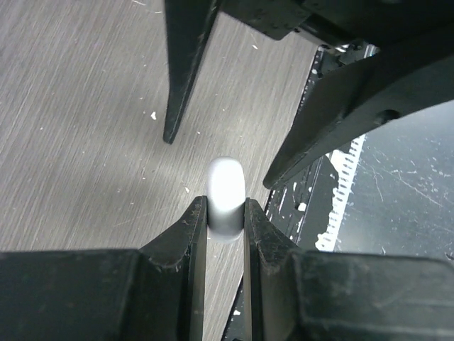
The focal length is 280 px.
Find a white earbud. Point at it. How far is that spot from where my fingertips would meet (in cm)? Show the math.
Where the fingertips would meet: at (222, 203), depth ≈ 14.9 cm
White earbud: at (225, 187), depth ≈ 13.9 cm
Forward = object depth - fingertip depth = 13.9 - 14.9 = -1.0 cm
Right of the fingertips ≈ 0.2 cm
Down from the fingertips ≈ -0.9 cm
Distance = sqrt(forward^2 + right^2 + down^2) = sqrt((-1.0)^2 + 0.2^2 + (-0.9)^2) = 1.4 cm
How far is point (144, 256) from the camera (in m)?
0.035
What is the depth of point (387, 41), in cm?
10.7
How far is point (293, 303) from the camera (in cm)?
3.2
